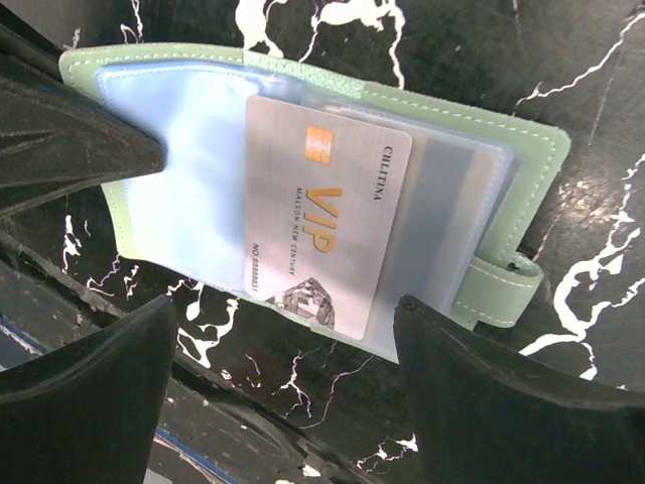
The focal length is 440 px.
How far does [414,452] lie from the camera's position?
0.21 metres

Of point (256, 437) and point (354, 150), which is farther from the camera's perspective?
point (256, 437)

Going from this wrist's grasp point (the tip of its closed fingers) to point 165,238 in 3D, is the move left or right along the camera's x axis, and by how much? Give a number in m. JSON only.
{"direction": "left", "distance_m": 0.055}

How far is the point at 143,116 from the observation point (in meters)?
0.15

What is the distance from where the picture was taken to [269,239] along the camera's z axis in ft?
0.54

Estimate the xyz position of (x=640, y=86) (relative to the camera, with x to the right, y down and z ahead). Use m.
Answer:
(0.080, -0.039, 0.115)

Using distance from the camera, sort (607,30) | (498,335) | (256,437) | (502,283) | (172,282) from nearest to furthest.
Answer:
(607,30) < (502,283) < (498,335) < (172,282) < (256,437)

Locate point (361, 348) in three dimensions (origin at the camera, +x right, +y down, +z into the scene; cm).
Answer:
(1.5, 4.3, 17.7)

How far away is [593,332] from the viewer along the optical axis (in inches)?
5.97

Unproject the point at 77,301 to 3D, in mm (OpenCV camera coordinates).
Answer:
(-154, 37, 261)

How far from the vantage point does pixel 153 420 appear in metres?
0.12

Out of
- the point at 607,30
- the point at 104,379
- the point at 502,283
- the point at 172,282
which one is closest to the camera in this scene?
the point at 104,379

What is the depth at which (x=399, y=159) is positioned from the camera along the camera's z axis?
132 millimetres

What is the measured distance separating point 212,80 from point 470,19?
7.9 cm

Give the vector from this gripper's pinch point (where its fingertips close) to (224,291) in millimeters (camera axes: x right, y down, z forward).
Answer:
(-33, 3, 55)

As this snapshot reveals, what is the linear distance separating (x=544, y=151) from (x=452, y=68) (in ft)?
0.11

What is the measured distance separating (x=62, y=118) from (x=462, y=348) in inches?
5.16

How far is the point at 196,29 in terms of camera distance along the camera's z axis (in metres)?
0.15

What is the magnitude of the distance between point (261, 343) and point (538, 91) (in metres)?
0.15

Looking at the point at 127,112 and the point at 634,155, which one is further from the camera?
the point at 127,112

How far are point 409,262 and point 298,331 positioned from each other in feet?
0.24

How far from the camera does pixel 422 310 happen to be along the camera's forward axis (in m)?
0.13

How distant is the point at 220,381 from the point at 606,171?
0.20m

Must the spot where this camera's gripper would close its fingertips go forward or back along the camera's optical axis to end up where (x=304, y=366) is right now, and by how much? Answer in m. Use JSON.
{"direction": "forward", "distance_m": 0.060}

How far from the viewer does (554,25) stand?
11.5cm

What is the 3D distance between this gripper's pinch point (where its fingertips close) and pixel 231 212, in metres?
0.04

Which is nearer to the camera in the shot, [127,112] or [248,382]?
[127,112]
